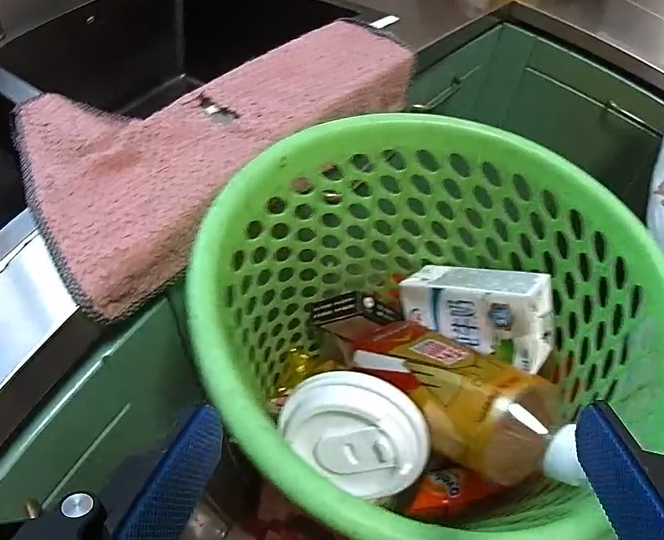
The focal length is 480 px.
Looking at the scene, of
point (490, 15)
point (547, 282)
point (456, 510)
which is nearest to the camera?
point (456, 510)

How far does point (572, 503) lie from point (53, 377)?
0.270 metres

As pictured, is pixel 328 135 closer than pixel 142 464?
No

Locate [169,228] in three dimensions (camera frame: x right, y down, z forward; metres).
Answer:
(-0.093, -0.024, 0.262)

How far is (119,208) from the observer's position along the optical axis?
0.863ft

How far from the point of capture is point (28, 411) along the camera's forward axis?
0.705 ft

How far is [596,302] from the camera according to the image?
0.284 meters

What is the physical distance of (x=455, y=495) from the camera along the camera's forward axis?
0.936ft

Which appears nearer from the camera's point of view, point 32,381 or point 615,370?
point 32,381

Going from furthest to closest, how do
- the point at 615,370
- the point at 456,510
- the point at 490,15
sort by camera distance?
the point at 490,15, the point at 456,510, the point at 615,370

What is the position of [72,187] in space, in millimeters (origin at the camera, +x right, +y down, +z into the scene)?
(-168, -52, 268)

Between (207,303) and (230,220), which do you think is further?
(230,220)

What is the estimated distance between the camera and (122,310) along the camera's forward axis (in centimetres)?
24.7

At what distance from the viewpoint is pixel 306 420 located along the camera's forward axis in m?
0.269

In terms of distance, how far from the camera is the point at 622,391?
0.238 m

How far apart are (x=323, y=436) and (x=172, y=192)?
6.68 inches

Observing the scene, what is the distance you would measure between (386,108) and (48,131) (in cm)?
30.2

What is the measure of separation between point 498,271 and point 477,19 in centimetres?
39.7

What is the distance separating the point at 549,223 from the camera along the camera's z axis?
306mm

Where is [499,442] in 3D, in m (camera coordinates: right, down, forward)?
(0.085, 0.090, 0.224)

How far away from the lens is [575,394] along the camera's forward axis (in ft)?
0.962

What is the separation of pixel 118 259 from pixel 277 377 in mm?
157

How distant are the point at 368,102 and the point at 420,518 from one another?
1.104 ft
